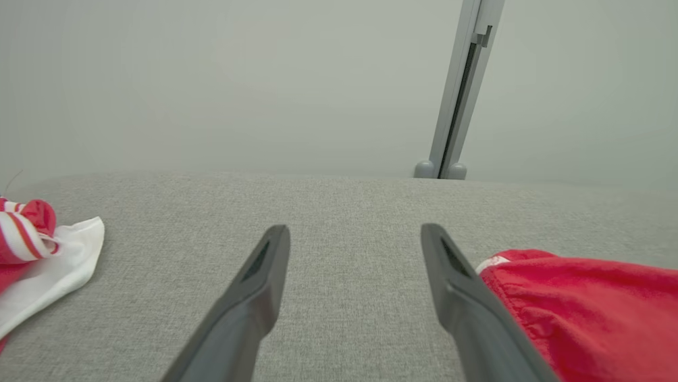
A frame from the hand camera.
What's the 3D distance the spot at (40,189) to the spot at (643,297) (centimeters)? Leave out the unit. 54.9
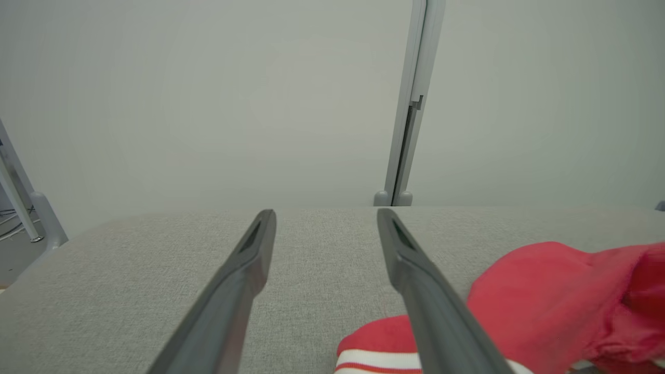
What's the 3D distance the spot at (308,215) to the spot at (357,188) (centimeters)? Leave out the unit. 38.1
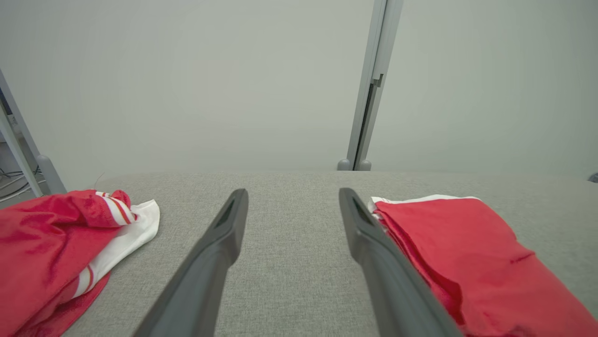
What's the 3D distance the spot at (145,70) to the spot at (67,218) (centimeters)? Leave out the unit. 54.1
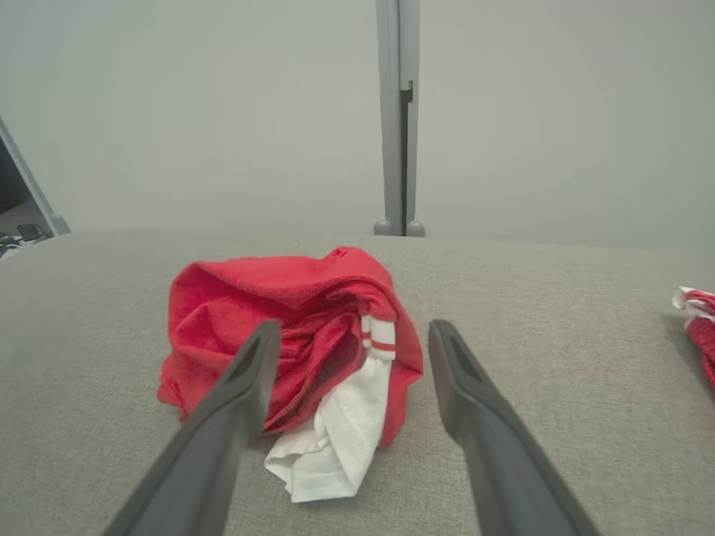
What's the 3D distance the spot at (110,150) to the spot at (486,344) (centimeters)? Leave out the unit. 98.8
